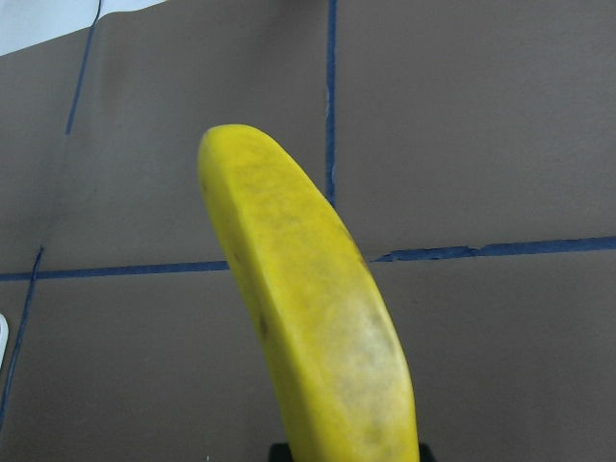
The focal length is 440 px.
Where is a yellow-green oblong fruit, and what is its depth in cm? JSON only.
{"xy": [337, 363], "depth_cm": 11.5}
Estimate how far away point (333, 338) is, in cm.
11.9
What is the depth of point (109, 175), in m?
0.574
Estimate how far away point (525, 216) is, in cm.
37.0
